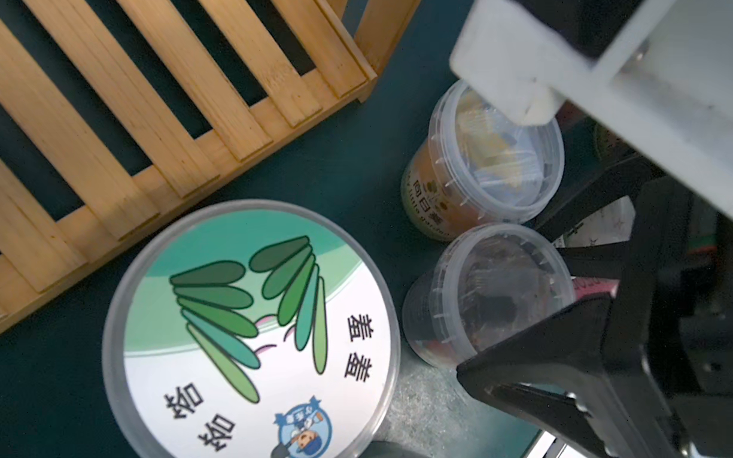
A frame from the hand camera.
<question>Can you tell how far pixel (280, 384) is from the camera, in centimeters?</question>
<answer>11.4 centimeters</answer>
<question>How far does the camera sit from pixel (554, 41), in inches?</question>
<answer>3.6 inches</answer>
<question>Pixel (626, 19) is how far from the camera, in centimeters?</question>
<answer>8.2 centimeters</answer>
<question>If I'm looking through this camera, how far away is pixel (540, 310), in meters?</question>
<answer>0.175 meters</answer>
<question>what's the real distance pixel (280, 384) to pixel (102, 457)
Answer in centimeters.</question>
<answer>10.6 centimeters</answer>
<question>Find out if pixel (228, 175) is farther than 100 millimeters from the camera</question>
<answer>Yes</answer>
